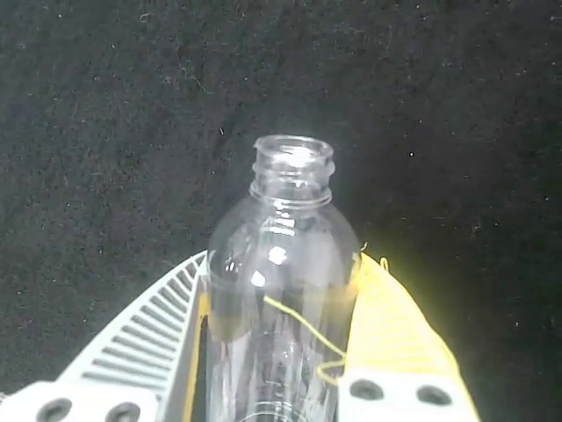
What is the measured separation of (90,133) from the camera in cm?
19.2

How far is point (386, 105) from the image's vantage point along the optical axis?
0.557ft

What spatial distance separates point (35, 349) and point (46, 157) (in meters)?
0.103

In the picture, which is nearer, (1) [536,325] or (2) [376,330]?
(2) [376,330]

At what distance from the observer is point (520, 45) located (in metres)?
0.159

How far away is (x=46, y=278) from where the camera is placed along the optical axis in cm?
20.7

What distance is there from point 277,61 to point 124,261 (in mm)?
121

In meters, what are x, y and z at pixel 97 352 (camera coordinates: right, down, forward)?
(-0.037, 0.031, 0.087)

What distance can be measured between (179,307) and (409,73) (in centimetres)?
13.1

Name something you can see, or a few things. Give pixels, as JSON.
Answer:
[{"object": "clear bottle", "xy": [293, 220]}]

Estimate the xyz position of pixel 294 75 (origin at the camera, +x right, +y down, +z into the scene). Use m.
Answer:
(0.010, -0.057, 0.174)

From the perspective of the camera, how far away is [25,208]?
0.203m

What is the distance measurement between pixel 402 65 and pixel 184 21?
9.6 cm

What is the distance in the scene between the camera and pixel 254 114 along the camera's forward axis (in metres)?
0.179

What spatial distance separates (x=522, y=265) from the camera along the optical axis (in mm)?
171

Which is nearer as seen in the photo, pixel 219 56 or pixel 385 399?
pixel 385 399

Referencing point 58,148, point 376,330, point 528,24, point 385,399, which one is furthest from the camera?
point 58,148

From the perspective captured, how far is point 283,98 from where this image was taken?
6.92 inches
